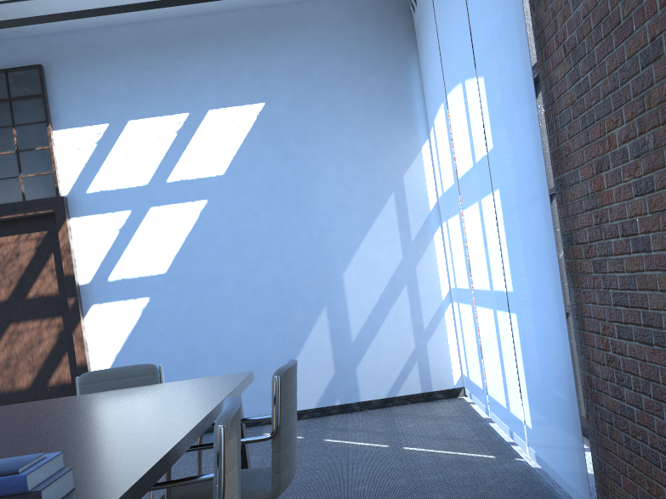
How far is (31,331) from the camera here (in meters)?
7.38

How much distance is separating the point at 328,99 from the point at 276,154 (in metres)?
0.73

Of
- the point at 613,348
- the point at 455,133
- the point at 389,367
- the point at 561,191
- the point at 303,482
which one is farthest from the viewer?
the point at 389,367

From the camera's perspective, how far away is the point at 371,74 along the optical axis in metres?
7.36

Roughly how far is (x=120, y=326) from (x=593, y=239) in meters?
5.29

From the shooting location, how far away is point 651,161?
8.03 feet

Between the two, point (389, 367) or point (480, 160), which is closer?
point (480, 160)

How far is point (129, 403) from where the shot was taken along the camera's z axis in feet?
12.4

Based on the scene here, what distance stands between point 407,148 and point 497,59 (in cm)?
324

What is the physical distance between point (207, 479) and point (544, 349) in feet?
6.43

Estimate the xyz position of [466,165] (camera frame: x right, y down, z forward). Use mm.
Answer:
(968, -609, 5451)

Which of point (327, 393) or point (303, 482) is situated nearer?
point (303, 482)

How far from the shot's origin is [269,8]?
7404mm

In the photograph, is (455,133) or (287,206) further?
(287,206)

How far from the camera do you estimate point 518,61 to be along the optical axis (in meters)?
3.66

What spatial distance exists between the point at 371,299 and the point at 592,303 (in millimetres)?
4116

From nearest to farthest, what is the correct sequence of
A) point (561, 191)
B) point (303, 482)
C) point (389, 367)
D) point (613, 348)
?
1. point (613, 348)
2. point (561, 191)
3. point (303, 482)
4. point (389, 367)

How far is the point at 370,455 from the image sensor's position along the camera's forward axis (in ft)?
17.6

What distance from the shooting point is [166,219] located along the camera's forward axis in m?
7.34

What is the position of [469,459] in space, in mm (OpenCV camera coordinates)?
(889, 1373, 4840)

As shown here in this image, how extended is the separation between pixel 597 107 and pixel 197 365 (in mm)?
5239

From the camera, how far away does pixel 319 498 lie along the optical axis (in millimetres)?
4452

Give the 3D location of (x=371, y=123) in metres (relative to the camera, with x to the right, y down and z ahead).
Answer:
(0.37, -1.21, 7.34)
